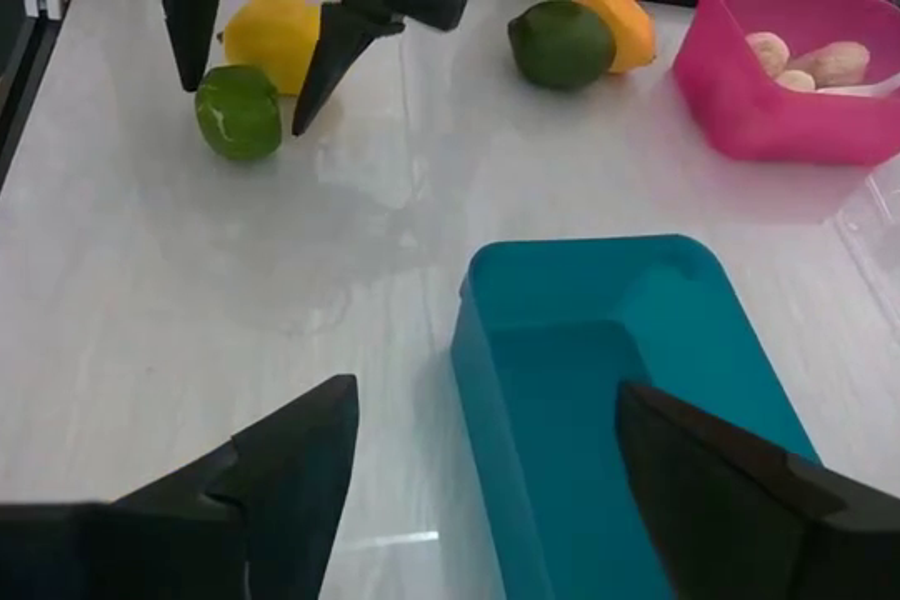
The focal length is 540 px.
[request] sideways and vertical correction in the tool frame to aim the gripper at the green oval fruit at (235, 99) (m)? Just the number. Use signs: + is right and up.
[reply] [-0.117, 0.057]
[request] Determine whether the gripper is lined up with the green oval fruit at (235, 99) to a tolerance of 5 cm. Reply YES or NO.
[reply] NO
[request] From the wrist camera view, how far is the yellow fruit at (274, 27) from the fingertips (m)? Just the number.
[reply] 0.282
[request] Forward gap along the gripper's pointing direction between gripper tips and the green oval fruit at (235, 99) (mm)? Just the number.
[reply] 201
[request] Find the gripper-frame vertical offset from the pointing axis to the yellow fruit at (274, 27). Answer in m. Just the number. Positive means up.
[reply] 0.095
